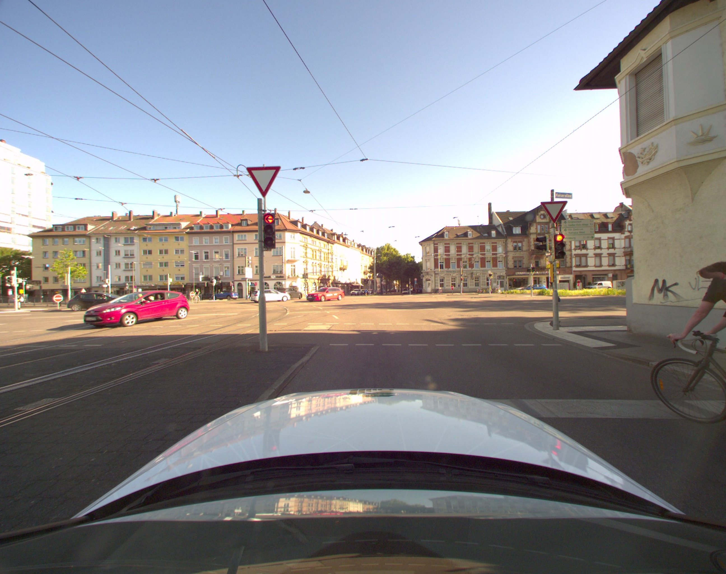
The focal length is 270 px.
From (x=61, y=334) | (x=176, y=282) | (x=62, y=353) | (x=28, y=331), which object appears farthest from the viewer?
(x=176, y=282)

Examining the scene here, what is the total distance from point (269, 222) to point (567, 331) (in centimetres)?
928

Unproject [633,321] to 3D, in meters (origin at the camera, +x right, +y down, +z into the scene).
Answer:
(7.33, 0.99, 7.50)

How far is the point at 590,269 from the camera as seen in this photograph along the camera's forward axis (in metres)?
56.9

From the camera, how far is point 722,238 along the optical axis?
5.63 metres

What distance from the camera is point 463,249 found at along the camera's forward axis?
2269 inches

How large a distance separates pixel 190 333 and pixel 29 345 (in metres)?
3.98

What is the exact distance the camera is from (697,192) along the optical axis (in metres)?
6.00

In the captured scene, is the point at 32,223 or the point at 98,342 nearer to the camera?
the point at 98,342

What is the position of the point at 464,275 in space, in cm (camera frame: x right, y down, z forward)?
(2034, -217, 5736)

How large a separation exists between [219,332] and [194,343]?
1717 mm

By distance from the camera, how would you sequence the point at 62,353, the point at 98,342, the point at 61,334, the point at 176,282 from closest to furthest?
the point at 62,353, the point at 98,342, the point at 61,334, the point at 176,282

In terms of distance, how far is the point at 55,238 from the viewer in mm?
58975

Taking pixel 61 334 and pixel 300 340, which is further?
pixel 61 334

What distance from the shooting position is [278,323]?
36.0 ft

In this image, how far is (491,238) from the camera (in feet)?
186

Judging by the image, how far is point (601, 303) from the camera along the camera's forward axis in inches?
766

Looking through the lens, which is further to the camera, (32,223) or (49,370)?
(32,223)

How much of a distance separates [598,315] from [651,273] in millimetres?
6918

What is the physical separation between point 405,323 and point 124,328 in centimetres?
1117

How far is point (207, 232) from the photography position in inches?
2281

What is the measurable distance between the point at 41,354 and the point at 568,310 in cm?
2066

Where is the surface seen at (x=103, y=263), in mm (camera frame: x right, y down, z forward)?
(-56905, -4617, 58451)
